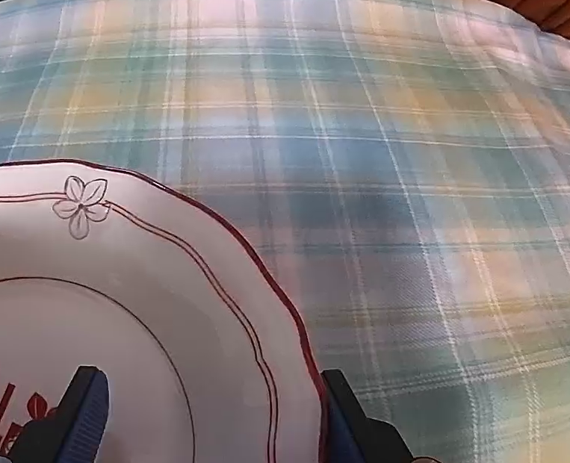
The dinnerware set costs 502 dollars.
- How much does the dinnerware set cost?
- 502 dollars
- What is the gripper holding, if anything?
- nothing visible
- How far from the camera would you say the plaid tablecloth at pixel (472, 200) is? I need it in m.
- The camera depth at the plaid tablecloth at pixel (472, 200) is 0.194 m.
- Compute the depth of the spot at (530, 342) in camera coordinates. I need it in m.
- The spot at (530, 342) is at a depth of 0.152 m.
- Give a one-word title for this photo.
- Tableware
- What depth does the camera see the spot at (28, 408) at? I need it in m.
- The spot at (28, 408) is at a depth of 0.114 m.
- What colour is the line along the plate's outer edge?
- red
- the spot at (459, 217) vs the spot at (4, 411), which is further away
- Ranking the spot at (459, 217) and the spot at (4, 411) by depth, the farther comes out as the spot at (459, 217).
